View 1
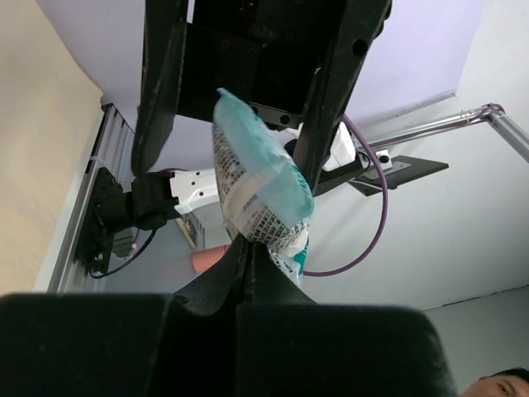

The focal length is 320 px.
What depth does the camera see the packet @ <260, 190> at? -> 4.5 inches.
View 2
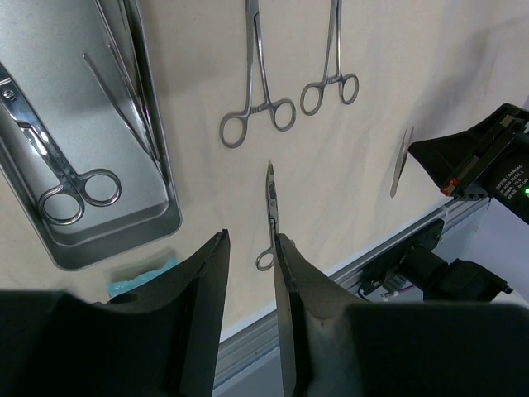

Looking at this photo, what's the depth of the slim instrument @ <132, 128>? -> 8.6 inches.
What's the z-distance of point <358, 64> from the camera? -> 12.0 inches.
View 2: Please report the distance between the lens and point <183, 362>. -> 2.7 inches.
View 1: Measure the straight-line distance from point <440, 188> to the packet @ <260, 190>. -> 46.9 inches.
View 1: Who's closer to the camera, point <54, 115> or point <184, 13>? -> Point <184, 13>.
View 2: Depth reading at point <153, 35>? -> 7.9 inches.
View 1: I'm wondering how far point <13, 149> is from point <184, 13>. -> 15.8 inches.
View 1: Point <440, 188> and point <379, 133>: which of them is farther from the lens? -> Point <440, 188>.
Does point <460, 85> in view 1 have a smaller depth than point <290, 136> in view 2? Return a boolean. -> False
